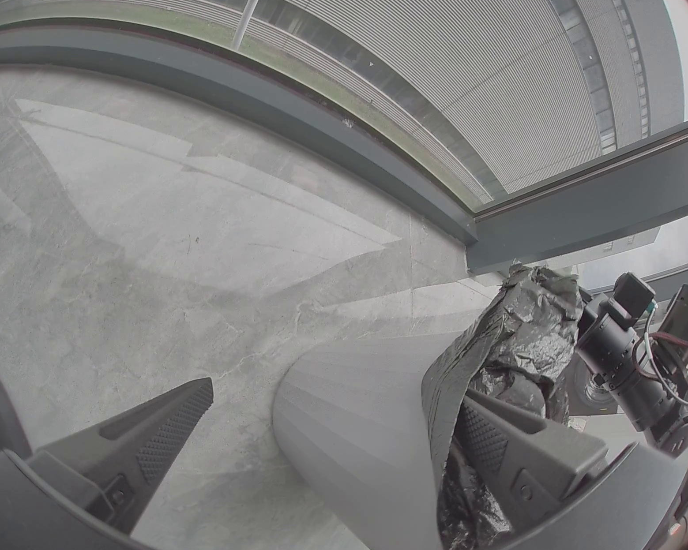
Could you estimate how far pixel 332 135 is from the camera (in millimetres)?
320

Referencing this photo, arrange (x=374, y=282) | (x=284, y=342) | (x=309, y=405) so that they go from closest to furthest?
1. (x=309, y=405)
2. (x=284, y=342)
3. (x=374, y=282)

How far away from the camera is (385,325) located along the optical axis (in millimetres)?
377

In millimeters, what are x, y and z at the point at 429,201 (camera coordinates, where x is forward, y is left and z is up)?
(457, -182, 153)

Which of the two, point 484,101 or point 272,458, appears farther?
point 484,101

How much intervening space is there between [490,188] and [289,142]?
50.6 centimetres

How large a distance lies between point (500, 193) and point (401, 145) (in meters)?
0.32

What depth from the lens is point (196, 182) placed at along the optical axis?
0.737ft

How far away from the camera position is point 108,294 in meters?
0.15

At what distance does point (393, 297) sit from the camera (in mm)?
400

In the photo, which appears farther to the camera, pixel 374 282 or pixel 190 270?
pixel 374 282

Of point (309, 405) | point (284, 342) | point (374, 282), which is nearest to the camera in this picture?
point (309, 405)

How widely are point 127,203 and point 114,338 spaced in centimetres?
14.2

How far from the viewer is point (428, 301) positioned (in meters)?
0.47

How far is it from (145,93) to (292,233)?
0.29 meters

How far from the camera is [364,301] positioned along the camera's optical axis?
35.5 cm

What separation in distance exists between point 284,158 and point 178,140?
151mm

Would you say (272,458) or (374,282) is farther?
(374,282)

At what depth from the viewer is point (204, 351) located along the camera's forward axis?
8.18 inches

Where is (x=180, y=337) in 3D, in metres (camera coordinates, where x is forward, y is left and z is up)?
(0.195, 0.166, -0.066)

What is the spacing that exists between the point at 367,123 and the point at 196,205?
0.33 meters

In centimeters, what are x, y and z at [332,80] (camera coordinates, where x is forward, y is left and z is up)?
(29.4, 1.1, 31.0)

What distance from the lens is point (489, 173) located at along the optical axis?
18.51 inches
